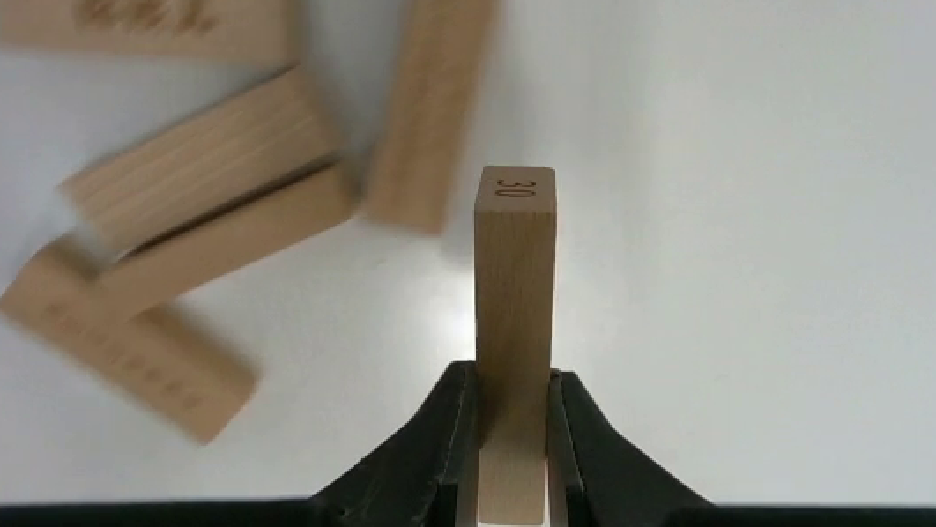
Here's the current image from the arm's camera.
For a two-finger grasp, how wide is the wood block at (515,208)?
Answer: about 1.3 centimeters
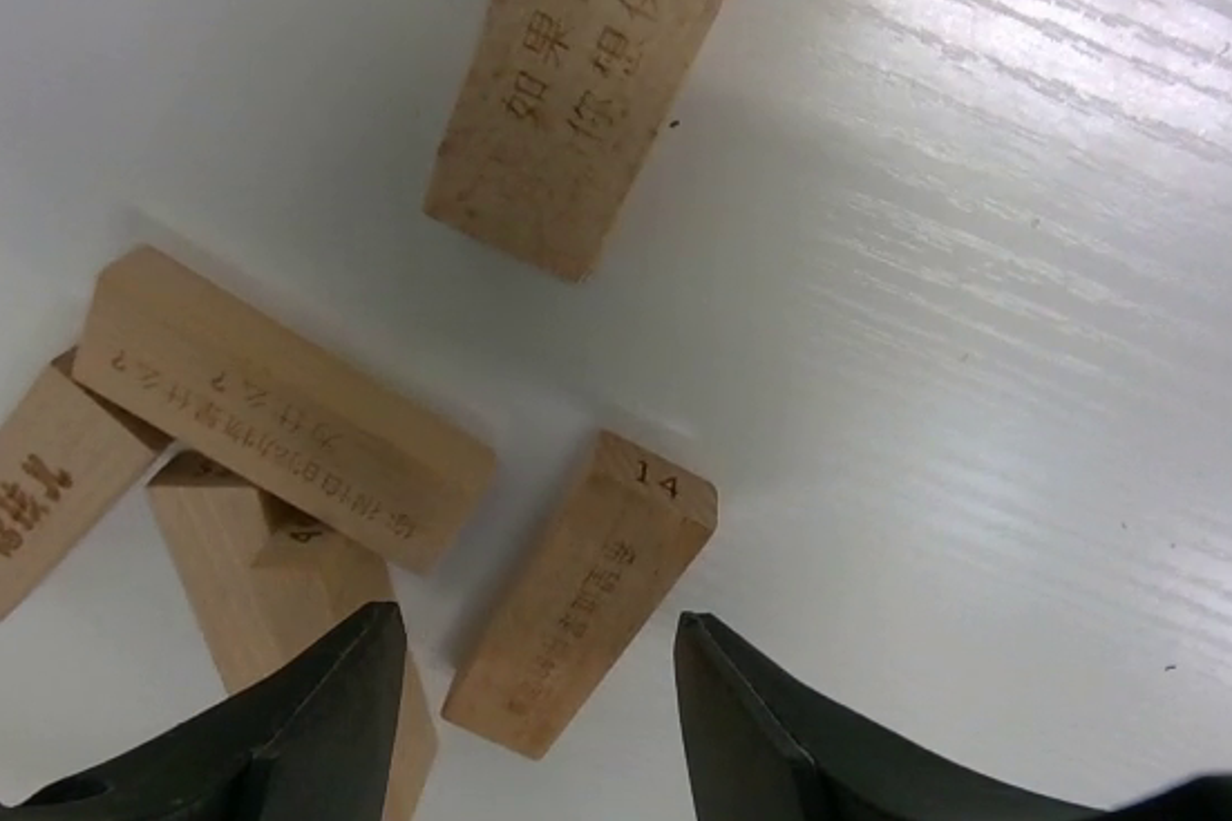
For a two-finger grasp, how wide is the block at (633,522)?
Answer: about 2.5 centimeters
